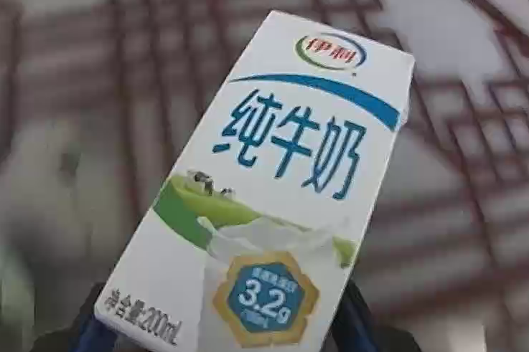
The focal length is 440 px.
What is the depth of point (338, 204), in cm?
10.6
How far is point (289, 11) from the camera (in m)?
0.186
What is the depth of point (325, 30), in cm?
13.1
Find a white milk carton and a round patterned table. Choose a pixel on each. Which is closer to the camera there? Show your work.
White milk carton: pixel (264, 203), depth: about 10.6 cm
Round patterned table: pixel (158, 31), depth: about 17.9 cm
Compare the depths: 10.6 < 17.9
Answer: white milk carton
